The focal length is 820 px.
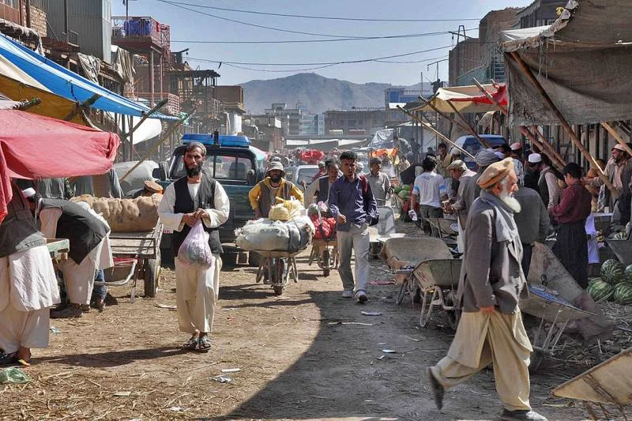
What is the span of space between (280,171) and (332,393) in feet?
19.9

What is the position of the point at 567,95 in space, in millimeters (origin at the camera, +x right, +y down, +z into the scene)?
(2730, -1251, 8875)

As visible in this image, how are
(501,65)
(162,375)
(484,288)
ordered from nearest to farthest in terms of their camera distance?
1. (484,288)
2. (162,375)
3. (501,65)

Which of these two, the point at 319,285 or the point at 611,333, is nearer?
the point at 611,333

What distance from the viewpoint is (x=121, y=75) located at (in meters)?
31.8

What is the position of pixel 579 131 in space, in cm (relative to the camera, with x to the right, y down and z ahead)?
(688, -206, 2136)

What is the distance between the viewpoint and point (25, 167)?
6.32 metres

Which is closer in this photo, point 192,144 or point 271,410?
point 271,410

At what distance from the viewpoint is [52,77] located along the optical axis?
11.4 metres

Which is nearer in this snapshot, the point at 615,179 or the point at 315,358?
the point at 315,358

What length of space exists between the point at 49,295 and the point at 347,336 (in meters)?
3.18

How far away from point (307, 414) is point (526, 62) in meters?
4.89

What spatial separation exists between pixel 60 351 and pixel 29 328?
28.1 inches

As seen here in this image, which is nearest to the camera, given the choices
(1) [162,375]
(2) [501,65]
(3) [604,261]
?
(1) [162,375]

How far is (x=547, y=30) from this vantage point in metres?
8.20

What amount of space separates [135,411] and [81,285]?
3548mm

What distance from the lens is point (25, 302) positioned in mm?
7094

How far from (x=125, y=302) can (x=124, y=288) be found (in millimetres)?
1088

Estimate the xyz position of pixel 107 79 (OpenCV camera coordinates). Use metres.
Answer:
(-8.13, -5.12, 31.97)

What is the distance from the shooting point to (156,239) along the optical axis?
10930 mm

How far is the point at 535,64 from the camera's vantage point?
29.3ft

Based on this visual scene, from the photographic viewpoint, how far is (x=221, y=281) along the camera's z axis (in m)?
12.7

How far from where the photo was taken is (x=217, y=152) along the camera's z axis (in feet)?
49.7
